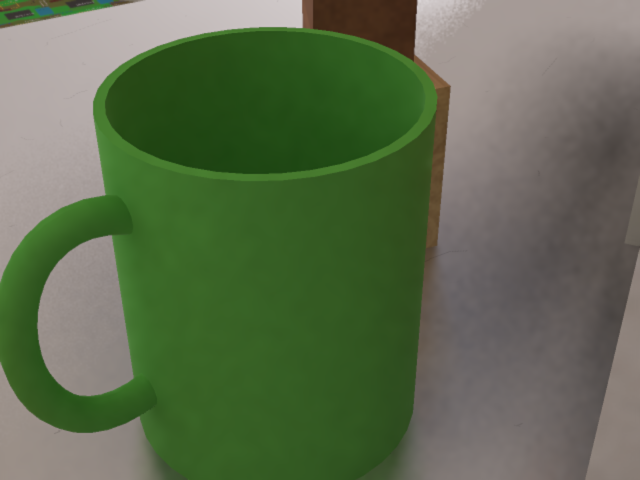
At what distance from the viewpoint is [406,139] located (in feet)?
0.729

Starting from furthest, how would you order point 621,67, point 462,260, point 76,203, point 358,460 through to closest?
point 621,67
point 462,260
point 358,460
point 76,203

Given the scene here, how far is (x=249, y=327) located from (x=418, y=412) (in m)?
0.086

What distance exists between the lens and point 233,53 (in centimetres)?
27.9

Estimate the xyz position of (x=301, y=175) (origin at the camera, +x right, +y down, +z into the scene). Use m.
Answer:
(-0.004, -0.014, 0.209)

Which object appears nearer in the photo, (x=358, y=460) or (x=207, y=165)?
(x=358, y=460)

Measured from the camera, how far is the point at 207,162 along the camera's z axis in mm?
295

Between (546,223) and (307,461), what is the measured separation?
169 millimetres

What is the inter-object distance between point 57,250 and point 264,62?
0.309 feet

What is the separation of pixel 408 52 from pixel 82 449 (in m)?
0.166

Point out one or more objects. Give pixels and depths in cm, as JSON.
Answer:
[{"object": "mug", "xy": [250, 263], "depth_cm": 22.0}]

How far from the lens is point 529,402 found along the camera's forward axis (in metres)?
0.298

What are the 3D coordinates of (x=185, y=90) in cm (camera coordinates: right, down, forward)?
(-3.9, -4.4, 27.7)

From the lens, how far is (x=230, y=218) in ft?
0.699

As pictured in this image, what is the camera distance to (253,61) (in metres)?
0.281

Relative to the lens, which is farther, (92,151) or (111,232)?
(92,151)

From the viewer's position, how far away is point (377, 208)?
0.222 metres

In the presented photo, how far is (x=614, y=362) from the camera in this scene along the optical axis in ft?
0.744
